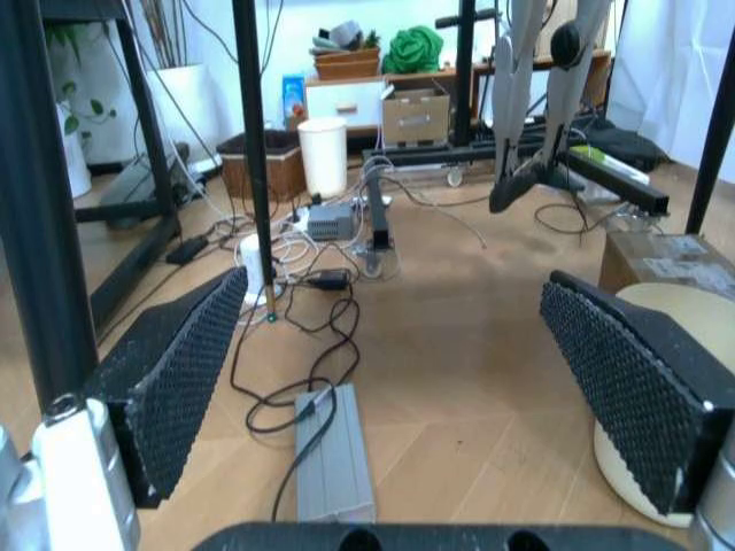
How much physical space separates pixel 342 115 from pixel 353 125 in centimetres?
7.4

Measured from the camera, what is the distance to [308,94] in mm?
2126

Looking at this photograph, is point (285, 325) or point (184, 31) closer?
point (285, 325)

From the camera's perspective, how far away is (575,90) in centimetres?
112.9

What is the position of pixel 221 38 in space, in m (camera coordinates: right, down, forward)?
(-0.883, -1.120, 2.295)

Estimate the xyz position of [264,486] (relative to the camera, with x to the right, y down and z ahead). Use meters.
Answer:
(-0.187, 0.297, 0.704)

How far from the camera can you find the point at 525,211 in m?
1.590

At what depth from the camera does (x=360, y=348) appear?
0.989 metres

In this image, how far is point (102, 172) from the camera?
253.2 cm

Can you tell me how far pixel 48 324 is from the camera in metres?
0.285

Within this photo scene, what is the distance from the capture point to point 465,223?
1543 millimetres

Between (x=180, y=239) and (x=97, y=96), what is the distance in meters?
1.418

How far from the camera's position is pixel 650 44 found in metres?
1.763

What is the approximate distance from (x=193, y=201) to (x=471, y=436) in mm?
1750

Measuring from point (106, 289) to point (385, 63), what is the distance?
64.56 inches

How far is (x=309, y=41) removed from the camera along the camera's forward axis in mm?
2308

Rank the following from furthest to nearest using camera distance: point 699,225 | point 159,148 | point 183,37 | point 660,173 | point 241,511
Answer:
point 183,37
point 660,173
point 159,148
point 699,225
point 241,511

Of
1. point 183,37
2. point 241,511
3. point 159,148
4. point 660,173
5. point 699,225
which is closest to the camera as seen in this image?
point 241,511

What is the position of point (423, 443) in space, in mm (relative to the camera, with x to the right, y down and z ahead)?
(124, 256, 763)

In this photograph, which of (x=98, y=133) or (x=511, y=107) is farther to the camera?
(x=98, y=133)

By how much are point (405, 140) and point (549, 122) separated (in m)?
0.919

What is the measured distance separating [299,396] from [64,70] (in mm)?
2440

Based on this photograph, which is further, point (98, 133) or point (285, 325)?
point (98, 133)
